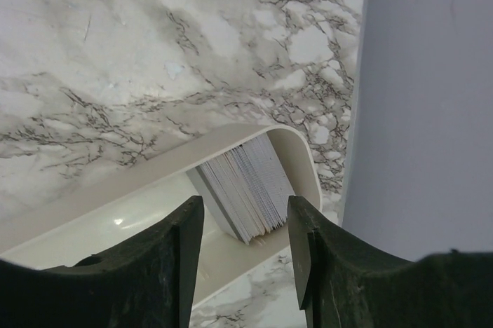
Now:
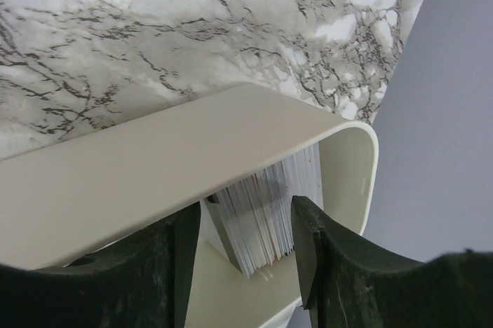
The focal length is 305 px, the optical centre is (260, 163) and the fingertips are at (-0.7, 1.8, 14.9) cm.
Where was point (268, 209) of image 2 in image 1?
[249, 191]
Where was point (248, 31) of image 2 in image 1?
[227, 94]
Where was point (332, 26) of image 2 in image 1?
[286, 79]
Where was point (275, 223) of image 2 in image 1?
[257, 203]
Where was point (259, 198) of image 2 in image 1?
[239, 182]
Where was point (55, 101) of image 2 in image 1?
[126, 147]
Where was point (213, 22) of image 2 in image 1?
[205, 93]
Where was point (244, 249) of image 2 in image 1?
[239, 222]
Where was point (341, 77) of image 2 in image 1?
[305, 110]
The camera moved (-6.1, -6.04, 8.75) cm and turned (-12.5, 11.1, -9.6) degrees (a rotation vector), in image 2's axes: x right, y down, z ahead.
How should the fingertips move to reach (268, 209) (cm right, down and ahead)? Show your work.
In image 1: (249, 191)
Lens distortion: small
Corrected for the turn = (249, 191) rotated by (12.5, -11.1, 9.6) degrees = (189, 117)
Shift in y = 117 - 209 = -92 px
Pixels from centre = 117 - 163 = -46 px
Depth = (focal length * move down - pixels from centre * move ahead) / shift = (305 * (-6.04) - (-46) * 8.75) / (-92) = (-1842.2 - (-402.5)) / (-92) = -1439.7 / (-92) = 15.6 cm
Right of the camera = (x - centre x) * depth / focal length = (268 - 260) * 15.6 / 305 = 0.4 cm
Down from the camera = (y - centre y) * depth / focal length = (209 - 163) * 15.6 / 305 = 2.4 cm
From the fingertips = (right, down, depth) - fingertips = (0.4, 2.4, 15.6) - (-0.7, 1.8, 14.9) = (1.1, 0.6, 0.7) cm
Between the fingers? yes
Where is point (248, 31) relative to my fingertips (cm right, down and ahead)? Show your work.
In image 1: (227, 94)
Lens distortion: small
Corrected for the turn = (227, 94) rotated by (12.5, -11.1, 9.6) degrees = (180, 4)
Shift in x = 180 - 248 = -68 px
Pixels from centre = 180 - 260 = -80 px
Depth = (focal length * move right - pixels from centre * move ahead) / shift = (305 * (-6.1) - (-80) * 8.75) / (-68) = (-1860.5 - (-700)) / (-68) = -1160.5 / (-68) = 17.1 cm
Right of the camera = (x - centre x) * depth / focal length = (248 - 260) * 17.1 / 305 = -0.7 cm
Down from the camera = (y - centre y) * depth / focal length = (31 - 163) * 17.1 / 305 = -7.4 cm
From the fingertips = (right, down, depth) - fingertips = (-0.7, -7.4, 17.1) - (-0.7, 1.8, 14.9) = (0.0, -9.2, 2.2) cm
Between the fingers? no
